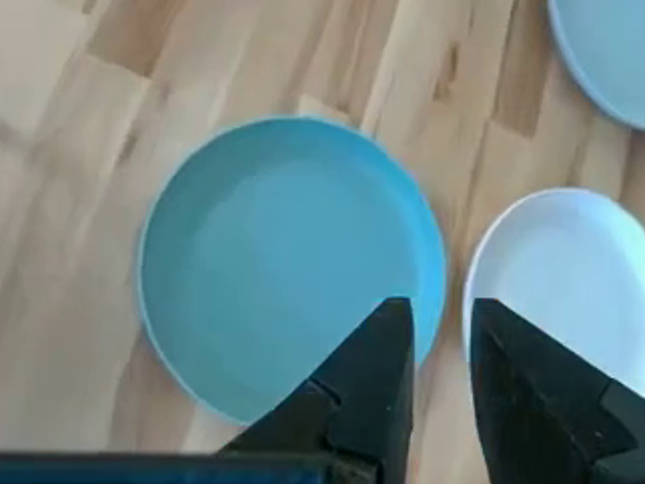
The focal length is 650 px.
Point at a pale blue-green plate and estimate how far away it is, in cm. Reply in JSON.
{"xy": [291, 233], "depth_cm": 40.3}
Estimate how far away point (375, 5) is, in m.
0.457
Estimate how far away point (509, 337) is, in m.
0.089
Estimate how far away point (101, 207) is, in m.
0.361
